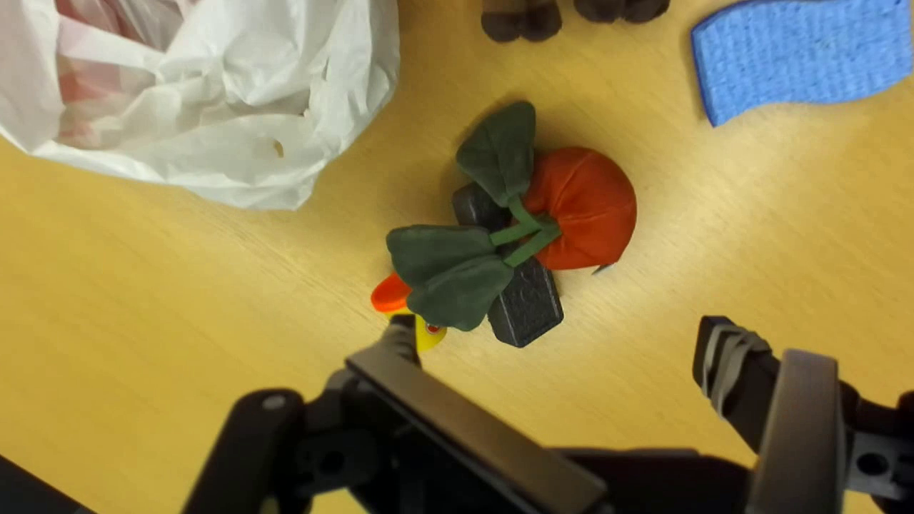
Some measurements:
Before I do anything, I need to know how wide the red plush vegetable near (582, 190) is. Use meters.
Something like 0.069 meters.
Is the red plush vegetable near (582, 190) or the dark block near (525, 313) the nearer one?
The red plush vegetable is closest.
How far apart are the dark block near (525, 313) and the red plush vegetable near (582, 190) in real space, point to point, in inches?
Roughly 4.2 inches.
